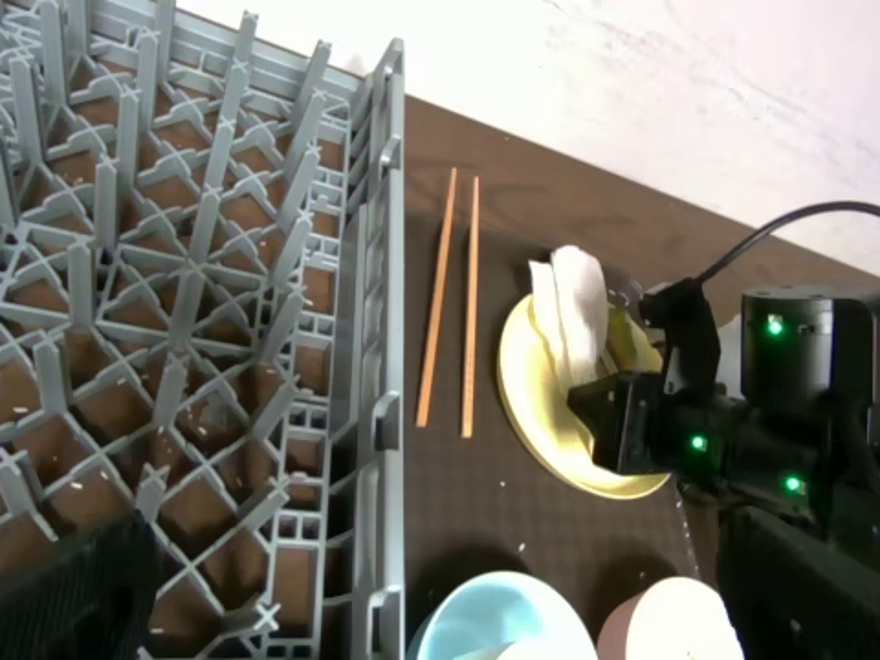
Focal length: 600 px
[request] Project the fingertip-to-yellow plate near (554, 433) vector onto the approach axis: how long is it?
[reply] 31 centimeters
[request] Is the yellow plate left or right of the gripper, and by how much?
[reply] Right: 10 centimeters
